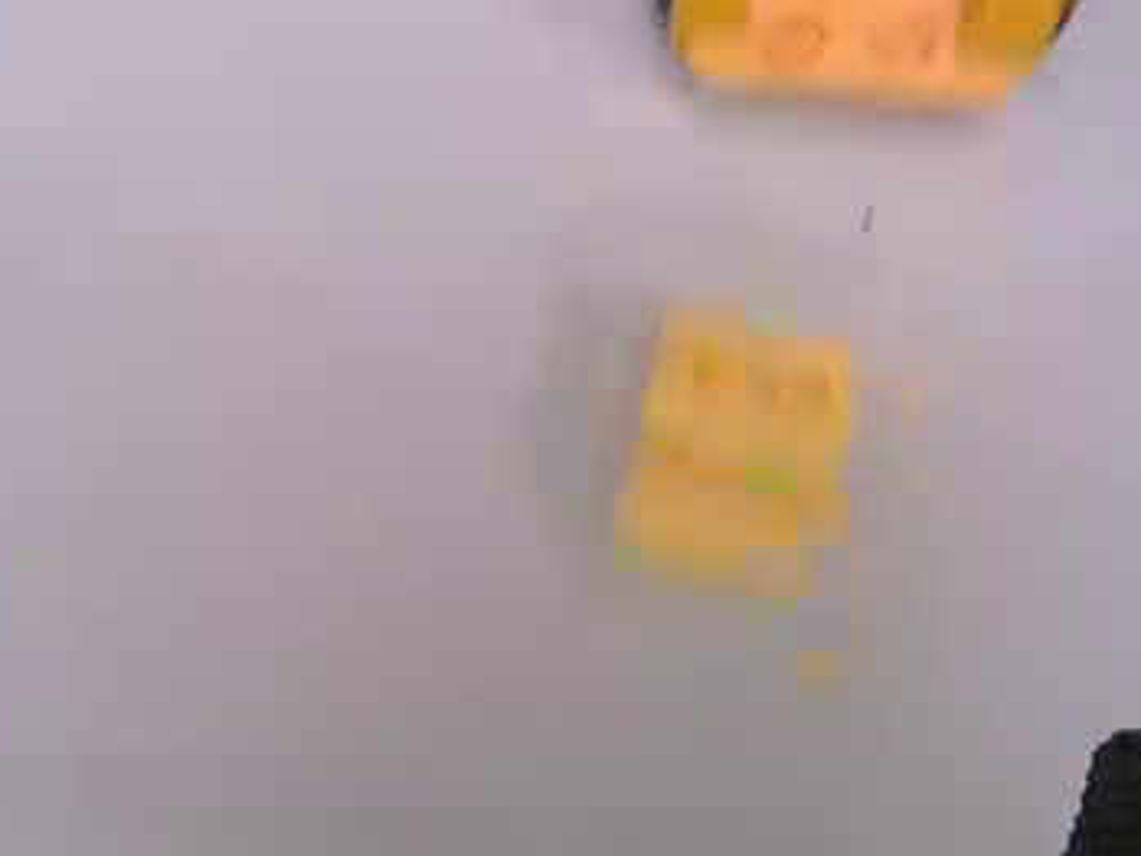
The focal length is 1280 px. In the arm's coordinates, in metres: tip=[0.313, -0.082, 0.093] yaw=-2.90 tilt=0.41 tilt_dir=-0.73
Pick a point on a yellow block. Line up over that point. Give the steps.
Yellow block: at (733, 452)
Spot straight below the gripper: (640, 464)
Gap right in the image ~ 0.015 m
Gap up in the image ~ 0.003 m
Image right, in the arm's axes = (cos(yaw), sin(yaw)) = (cos(-2.90), sin(-2.90)) = (-0.971, -0.239)
Image up, in the arm's axes = (-sin(yaw), cos(yaw)) = (0.239, -0.971)
Move = gap right * image right + gap up * image up = 0.015 * (-0.971, -0.239) + 0.003 * (0.239, -0.971) = (-0.014, -0.006) m
Target = tip + move = (0.313, -0.082) + (-0.014, -0.006) = (0.299, -0.088) m
Length of the move = sqrt((-0.014)**2 + (-0.006)**2) = 0.015 m
Lined up already (within 0.02 m)? 0.015 < 0.02, so yes
